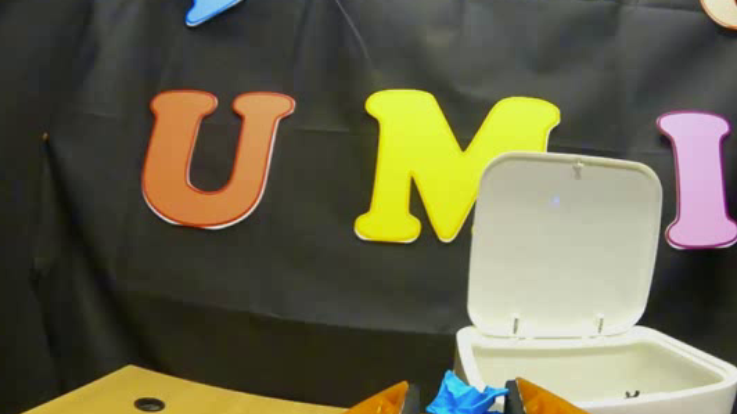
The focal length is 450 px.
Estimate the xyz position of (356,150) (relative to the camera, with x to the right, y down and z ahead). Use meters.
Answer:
(-0.022, -0.110, 0.757)

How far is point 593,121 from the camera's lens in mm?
726

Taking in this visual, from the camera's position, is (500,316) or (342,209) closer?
(500,316)

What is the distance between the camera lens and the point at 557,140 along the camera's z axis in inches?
28.79

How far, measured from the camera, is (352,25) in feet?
2.592

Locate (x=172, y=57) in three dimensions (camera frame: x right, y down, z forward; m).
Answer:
(-0.412, -0.331, 0.791)

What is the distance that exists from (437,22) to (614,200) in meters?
0.583

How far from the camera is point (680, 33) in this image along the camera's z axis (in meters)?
0.684

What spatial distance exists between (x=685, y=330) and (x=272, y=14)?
3.504 ft

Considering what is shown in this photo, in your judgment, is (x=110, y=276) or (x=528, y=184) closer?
(x=528, y=184)

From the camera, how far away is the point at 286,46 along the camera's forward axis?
0.791 metres

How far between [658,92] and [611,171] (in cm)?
51.1

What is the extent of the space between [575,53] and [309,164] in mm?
561

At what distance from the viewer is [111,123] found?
0.764 metres

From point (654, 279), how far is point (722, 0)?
0.740m

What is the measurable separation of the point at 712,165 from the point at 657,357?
55.1 cm

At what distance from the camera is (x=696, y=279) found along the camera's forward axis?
2.141 feet

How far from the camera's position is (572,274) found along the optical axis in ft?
1.254

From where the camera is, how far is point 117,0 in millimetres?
804

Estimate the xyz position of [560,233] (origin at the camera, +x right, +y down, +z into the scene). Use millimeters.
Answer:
(176, 28, 381)

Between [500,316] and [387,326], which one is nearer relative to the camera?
[500,316]
